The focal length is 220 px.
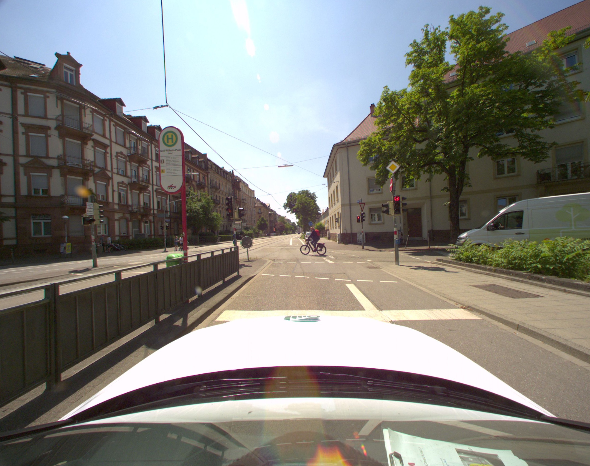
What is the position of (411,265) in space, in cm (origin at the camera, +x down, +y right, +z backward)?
(142, 481, -946)

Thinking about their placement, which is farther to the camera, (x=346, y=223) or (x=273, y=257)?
(x=346, y=223)

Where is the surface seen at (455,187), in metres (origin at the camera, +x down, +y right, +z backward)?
(-3.72, 13.24, -18.75)

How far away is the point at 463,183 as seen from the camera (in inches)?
724

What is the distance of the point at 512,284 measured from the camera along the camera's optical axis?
5558mm

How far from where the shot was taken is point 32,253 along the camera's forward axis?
65.5 ft

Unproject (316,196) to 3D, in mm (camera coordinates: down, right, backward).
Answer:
(-10140, 4899, -63662)

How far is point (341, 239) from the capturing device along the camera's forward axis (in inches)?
921

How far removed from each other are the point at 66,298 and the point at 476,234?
14.4 meters

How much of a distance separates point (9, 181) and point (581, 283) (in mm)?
35356

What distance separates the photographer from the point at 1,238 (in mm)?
19232

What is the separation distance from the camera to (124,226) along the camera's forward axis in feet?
90.0

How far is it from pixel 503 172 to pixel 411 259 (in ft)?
43.8

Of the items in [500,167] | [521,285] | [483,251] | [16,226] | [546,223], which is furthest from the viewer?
[16,226]

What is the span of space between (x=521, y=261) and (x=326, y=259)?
7643 millimetres

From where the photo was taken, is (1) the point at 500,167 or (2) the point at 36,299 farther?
(1) the point at 500,167

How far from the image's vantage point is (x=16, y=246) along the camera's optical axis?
19.7 m

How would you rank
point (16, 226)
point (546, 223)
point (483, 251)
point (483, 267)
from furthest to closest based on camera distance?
point (16, 226), point (546, 223), point (483, 251), point (483, 267)

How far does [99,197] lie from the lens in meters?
24.1

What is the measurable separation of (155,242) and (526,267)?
32.2 meters

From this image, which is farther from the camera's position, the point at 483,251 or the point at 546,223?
the point at 546,223

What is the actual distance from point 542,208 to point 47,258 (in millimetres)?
32003

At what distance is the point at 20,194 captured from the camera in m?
19.8
